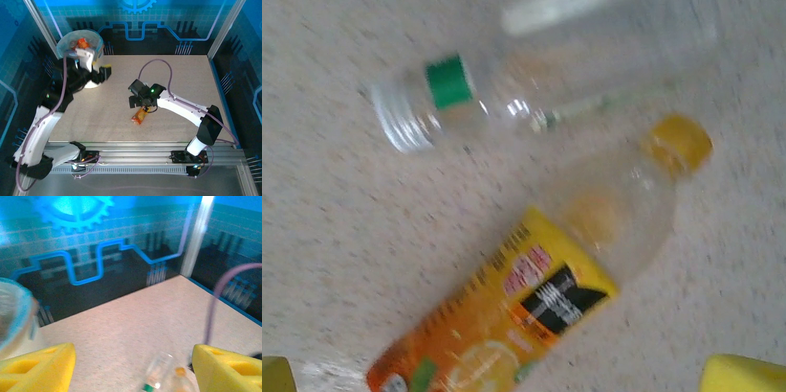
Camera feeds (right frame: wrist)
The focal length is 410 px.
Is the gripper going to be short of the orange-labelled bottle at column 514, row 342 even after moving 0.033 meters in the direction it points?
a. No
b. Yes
b

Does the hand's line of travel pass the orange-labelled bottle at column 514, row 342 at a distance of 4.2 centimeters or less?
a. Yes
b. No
b

